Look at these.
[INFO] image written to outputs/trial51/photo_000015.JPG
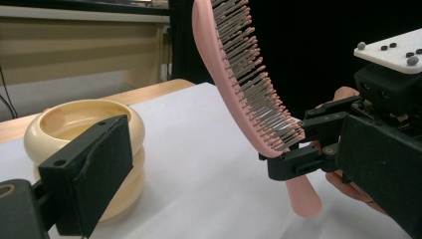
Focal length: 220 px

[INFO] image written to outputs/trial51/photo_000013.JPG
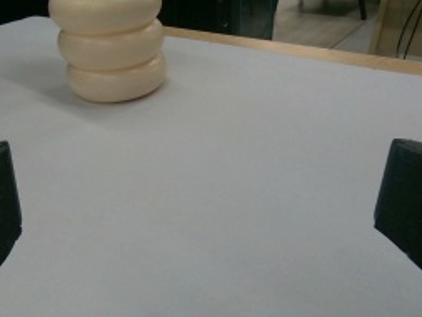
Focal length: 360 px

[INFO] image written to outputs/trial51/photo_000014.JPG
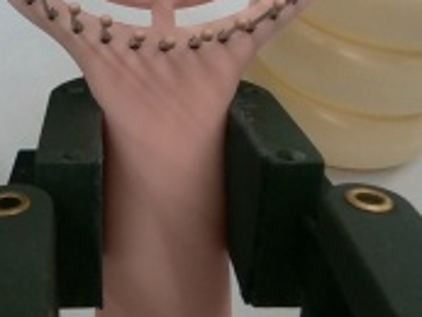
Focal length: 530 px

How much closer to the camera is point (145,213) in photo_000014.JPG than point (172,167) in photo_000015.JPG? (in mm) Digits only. 219
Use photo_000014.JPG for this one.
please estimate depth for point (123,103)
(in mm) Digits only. 88
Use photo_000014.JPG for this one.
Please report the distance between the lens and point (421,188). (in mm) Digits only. 264
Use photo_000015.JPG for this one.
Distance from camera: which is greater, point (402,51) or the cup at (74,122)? cup at (74,122)
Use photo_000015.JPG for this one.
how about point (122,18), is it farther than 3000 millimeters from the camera No
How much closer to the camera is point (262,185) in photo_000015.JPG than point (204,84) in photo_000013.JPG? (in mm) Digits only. 74
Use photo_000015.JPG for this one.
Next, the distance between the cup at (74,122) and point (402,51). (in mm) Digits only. 307
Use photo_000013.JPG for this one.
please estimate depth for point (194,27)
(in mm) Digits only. 1563
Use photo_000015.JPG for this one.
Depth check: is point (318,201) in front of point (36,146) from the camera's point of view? No
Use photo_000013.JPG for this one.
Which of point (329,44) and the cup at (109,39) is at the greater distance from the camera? point (329,44)
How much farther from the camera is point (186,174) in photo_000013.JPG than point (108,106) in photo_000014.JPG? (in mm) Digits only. 160
